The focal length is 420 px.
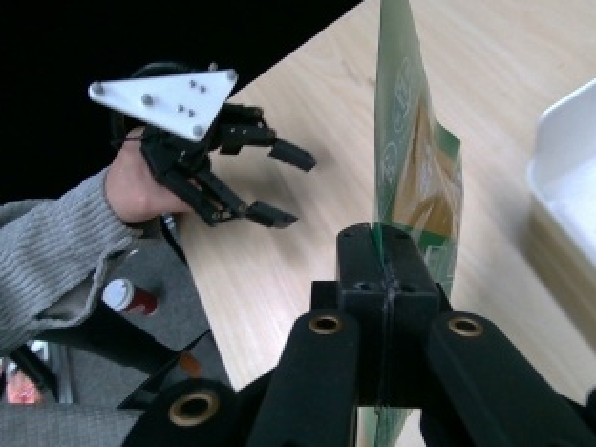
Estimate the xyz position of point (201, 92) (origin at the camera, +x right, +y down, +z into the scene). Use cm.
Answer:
(-6.6, -9.0, 29.1)

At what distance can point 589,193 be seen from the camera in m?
0.296

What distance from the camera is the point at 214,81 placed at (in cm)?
29.5

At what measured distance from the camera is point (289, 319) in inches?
14.35

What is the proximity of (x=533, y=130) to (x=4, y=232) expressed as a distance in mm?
482

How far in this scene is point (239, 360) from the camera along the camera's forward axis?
369 millimetres

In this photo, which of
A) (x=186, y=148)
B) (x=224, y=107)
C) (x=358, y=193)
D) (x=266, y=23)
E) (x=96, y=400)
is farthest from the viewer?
(x=96, y=400)

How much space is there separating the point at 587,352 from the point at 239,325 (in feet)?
0.899

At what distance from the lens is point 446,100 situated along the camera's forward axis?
387mm

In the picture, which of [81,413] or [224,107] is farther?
[81,413]

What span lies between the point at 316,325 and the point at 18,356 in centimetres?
152.3

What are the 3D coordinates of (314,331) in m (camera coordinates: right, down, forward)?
(0.003, 0.018, 0.069)

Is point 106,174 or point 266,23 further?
point 266,23

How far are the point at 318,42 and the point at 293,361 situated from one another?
1.606ft

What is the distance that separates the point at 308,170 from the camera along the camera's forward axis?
1.278 feet

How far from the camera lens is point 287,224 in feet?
1.164

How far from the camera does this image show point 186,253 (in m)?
0.445

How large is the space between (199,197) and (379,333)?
27.1 cm

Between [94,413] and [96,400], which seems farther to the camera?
[96,400]

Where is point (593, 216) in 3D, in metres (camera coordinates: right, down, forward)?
(0.218, -0.005, 0.289)

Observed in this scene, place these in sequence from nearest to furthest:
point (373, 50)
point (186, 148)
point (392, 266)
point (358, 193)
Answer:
point (392, 266)
point (186, 148)
point (358, 193)
point (373, 50)

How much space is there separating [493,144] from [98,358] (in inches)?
50.76

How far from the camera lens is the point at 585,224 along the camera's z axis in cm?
29.0
